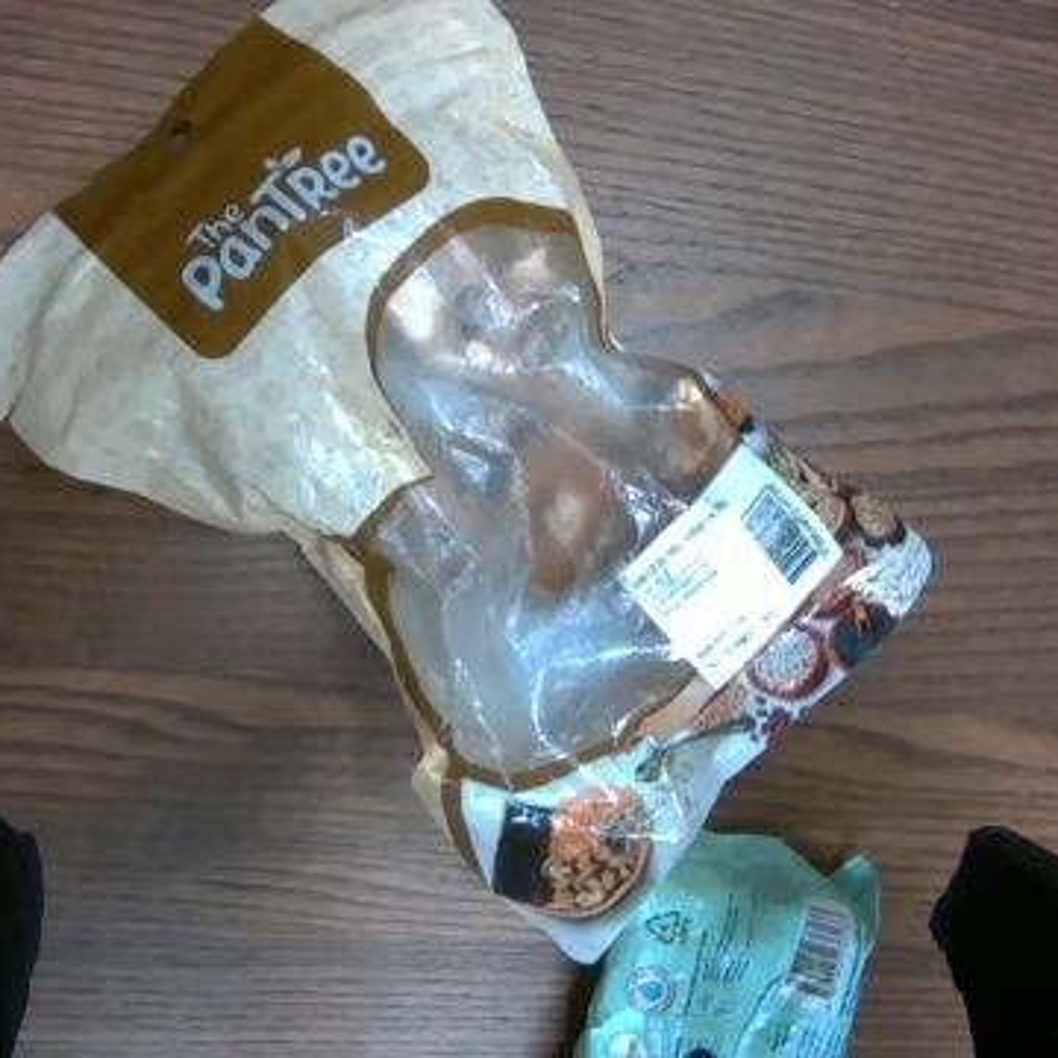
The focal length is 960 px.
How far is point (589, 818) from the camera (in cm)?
22.9
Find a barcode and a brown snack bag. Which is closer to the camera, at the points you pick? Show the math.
Barcode: pixel (786, 530), depth ≈ 23.5 cm
Brown snack bag: pixel (283, 336), depth ≈ 19.9 cm
Compare the depths: 19.9 < 23.5
Answer: brown snack bag
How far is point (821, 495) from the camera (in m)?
0.24
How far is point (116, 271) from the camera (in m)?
0.21
